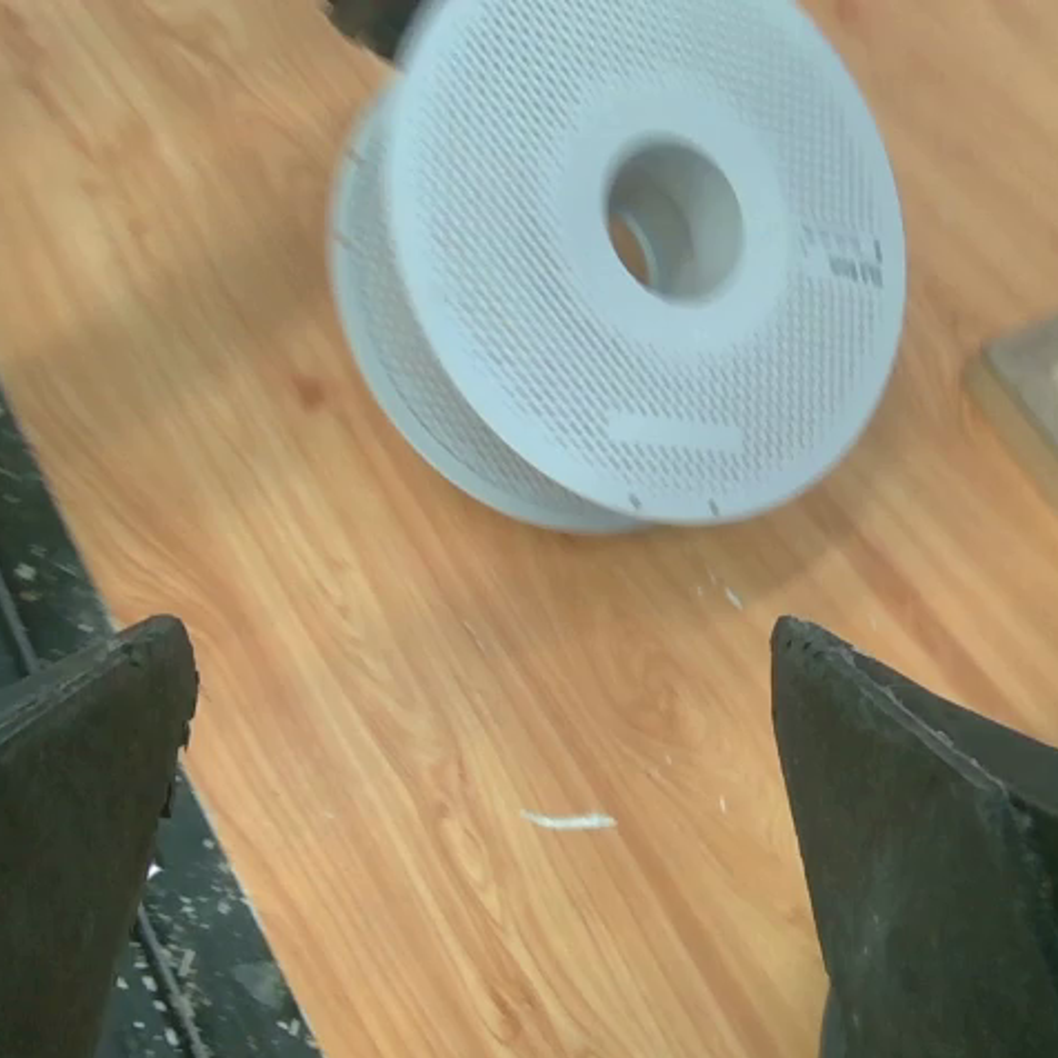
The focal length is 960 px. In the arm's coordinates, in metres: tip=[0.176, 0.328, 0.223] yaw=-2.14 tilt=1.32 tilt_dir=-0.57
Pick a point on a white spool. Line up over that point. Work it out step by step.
White spool: at (621, 398)
Where the gripper would land: (511, 830)
Error right in the image ≈ 0.039 m
Error up in the image ≈ 0.119 m
Image right, in the arm's axes = (cos(yaw), sin(yaw)) = (cos(-2.14), sin(-2.14)) = (-0.539, -0.842)
Image up, in the arm's axes = (-sin(yaw), cos(yaw)) = (0.842, -0.539)
Move = error right × image right + error up × image up = 0.039 × (-0.539, -0.842) + 0.119 × (0.842, -0.539) = (0.079, -0.097) m
Goal = tip + move = (0.176, 0.328) + (0.079, -0.097) = (0.255, 0.231) m
Length of the move = √(0.079² + (-0.097)²) = 0.125 m
Lined up before moving (within 0.02 m)? 0.125 ≥ 0.02, so no
